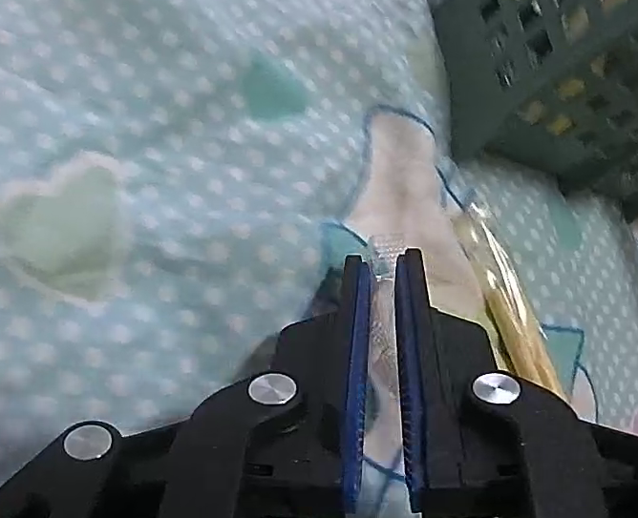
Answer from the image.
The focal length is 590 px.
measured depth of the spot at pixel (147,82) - 12.2 cm.
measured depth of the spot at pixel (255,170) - 13.2 cm.
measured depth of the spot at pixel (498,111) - 16.4 cm.
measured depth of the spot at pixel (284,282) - 12.7 cm.
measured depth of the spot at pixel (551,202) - 19.6 cm.
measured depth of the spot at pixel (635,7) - 12.3 cm.
